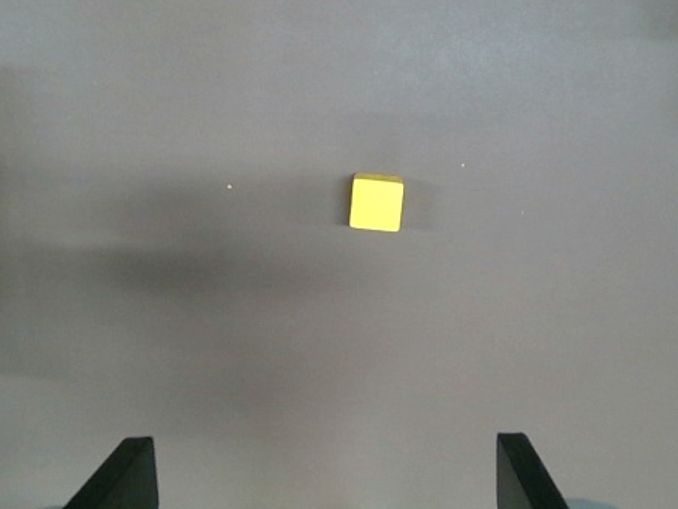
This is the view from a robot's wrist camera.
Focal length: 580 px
If you measured straight from the surface at column 302, row 251 to the surface at column 223, row 490 with a ruler, what would you get? Report lengths in mm. A rough figure will do. Answer: 321mm.
What's the range from the camera to the surface at column 484, row 6? Report lengths in mm. A rough figure will do. Answer: 546mm.
Estimate how far from the lens the surface at column 223, row 490 is. Report lengths in mm. A rough figure will do. Answer: 718mm.
Is the surface at column 103, row 421 nearer the camera than the surface at column 287, row 20 is? True or false? Answer: False.
please estimate depth for the surface at column 302, row 251
Report lengths in mm. A rough figure will do. Answer: 627mm.
depth from camera for the surface at column 542, row 175
Report lengths in mm. A rough figure will do. Answer: 586mm.
In the actual world, the surface at column 484, row 6 is how far from the surface at column 542, row 175? Report lengths in mm. A rough figure will do. Answer: 178mm.
